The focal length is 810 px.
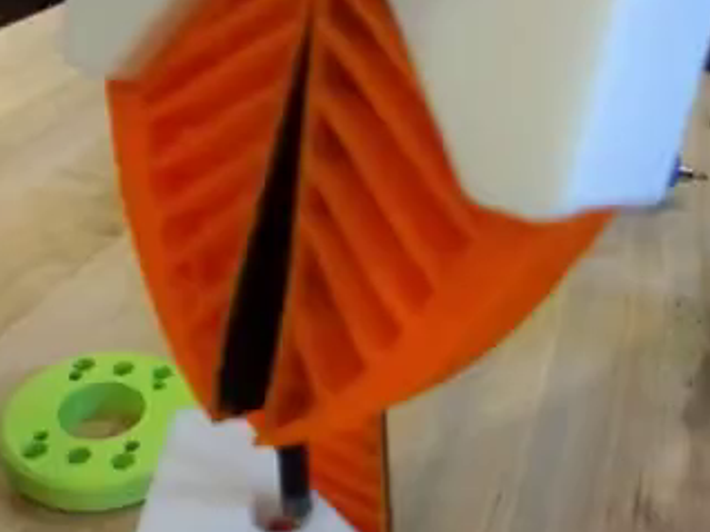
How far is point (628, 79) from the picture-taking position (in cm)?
9.4

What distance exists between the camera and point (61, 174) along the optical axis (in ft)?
1.945

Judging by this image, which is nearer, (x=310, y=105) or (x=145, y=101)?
(x=310, y=105)

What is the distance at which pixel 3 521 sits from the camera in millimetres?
337

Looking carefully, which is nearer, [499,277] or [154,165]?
[499,277]

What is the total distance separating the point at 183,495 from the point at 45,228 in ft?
1.416

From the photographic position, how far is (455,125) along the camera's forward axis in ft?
0.340

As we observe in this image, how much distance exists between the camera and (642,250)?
1.827 feet

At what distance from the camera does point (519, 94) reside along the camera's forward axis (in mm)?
97

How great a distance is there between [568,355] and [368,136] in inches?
14.16

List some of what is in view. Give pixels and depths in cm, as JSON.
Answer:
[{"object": "screw", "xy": [283, 504], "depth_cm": 16.0}]

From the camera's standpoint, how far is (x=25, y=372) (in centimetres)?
41.4

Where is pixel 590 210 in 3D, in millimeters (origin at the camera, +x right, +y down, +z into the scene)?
(30, -7, 102)

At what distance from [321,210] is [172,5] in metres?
0.042

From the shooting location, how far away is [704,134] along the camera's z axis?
0.737 m

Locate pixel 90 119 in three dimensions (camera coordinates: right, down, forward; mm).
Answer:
(-213, -118, 672)

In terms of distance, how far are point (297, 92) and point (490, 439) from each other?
0.976 feet
